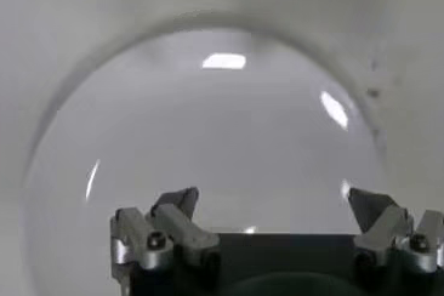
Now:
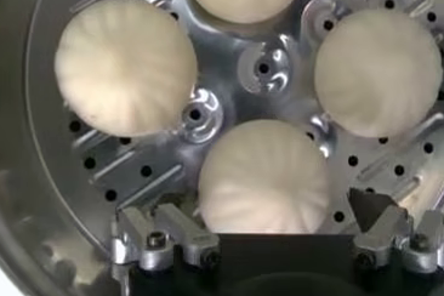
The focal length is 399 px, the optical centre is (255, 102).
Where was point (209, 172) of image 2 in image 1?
out of view
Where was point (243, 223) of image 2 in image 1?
out of view
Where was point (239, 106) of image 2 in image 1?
out of view
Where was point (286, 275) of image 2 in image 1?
on the gripper
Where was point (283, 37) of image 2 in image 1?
out of view
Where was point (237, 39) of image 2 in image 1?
out of view
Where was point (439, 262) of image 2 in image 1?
on the gripper
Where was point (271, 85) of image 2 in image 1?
out of view
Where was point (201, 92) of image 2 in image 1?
out of view
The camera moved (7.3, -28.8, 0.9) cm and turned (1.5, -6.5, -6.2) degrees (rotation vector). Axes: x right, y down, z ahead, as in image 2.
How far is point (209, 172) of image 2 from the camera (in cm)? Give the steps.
Match in image 1: out of view, so can't triangulate
Depth by eye ≈ 24.1 cm
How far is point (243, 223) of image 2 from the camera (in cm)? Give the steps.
Match in image 1: out of view, so can't triangulate
Depth by eye ≈ 23.1 cm
